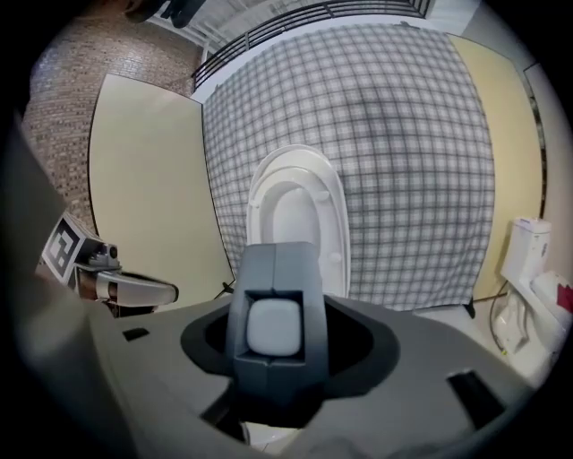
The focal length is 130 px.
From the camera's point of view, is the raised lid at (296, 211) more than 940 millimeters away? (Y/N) N.
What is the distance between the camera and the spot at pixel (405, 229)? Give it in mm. 494 millimeters.
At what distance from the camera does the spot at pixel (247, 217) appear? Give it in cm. 50.4 centimeters.
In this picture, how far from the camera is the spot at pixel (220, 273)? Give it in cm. 112.0 centimeters.
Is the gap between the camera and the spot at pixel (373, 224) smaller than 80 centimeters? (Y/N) Y.
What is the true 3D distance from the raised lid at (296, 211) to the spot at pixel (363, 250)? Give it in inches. 15.7 inches.
